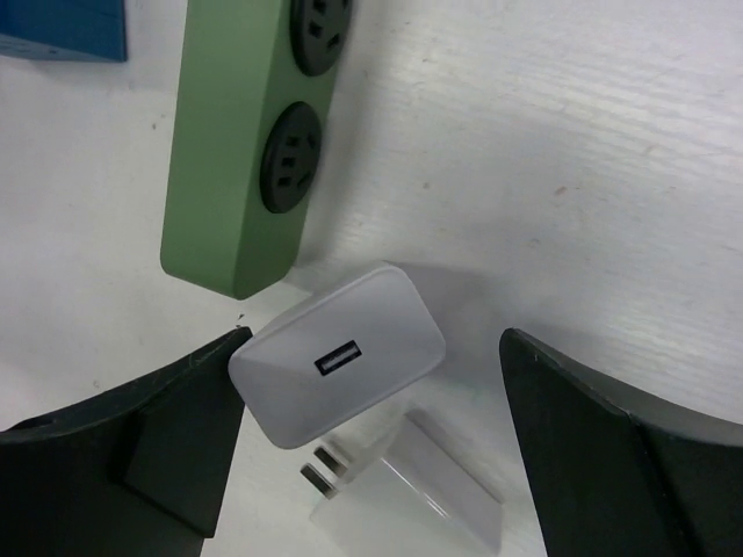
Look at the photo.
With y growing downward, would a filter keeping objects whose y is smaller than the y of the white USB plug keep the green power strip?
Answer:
yes
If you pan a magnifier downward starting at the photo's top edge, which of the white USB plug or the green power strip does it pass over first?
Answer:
the green power strip
